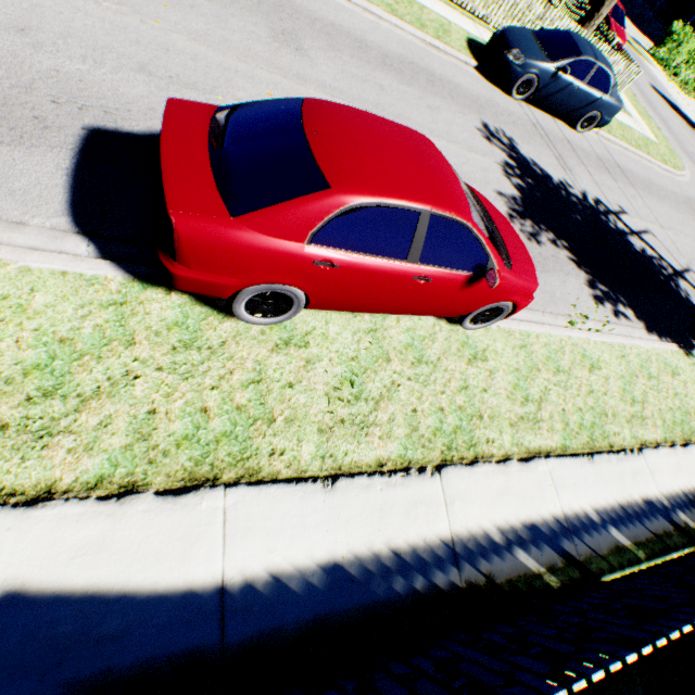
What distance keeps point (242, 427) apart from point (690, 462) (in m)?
7.49

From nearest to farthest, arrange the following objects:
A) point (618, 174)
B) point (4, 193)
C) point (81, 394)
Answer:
point (81, 394) → point (4, 193) → point (618, 174)

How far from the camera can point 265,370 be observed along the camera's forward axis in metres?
3.50

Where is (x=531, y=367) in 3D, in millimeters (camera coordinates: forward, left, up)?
(5266, -2789, -304)

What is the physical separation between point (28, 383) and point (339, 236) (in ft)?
8.85

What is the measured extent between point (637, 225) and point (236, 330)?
40.4ft

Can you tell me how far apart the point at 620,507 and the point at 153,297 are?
641cm

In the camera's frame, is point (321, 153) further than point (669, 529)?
No

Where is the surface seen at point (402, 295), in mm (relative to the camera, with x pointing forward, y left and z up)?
(3756, -593, 558)

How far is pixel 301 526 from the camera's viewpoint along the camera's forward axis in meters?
3.04

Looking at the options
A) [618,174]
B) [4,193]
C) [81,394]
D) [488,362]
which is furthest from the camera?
[618,174]

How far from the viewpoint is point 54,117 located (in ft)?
12.6

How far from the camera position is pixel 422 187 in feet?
10.5

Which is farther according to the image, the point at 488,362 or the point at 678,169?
the point at 678,169

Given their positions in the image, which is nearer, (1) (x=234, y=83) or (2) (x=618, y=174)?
(1) (x=234, y=83)

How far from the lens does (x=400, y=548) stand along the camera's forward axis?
3.31 m

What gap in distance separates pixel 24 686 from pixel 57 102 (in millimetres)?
5322

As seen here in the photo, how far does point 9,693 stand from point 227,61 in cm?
743

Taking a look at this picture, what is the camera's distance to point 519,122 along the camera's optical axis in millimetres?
9859

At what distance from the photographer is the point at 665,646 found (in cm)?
423

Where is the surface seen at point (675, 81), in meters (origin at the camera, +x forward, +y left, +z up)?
(29.55, -27.93, 22.58)

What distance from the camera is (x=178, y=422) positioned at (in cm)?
298

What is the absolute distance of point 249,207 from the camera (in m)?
2.69
